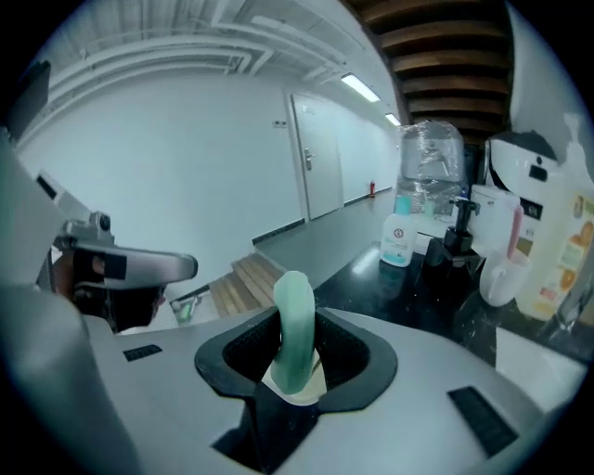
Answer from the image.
- Quick check: how far is the spot at pixel column 300, row 207 from the soap at column 294, row 319 in metres? Leave out the unit.
= 2.05
- What's the depth of the spot at pixel column 303, row 254 in this frame in metres? Leave out the unit.
= 1.37
- From where this photo was taken, how far away is the soap at column 294, row 319 in metres? Leave out the unit.
= 0.08
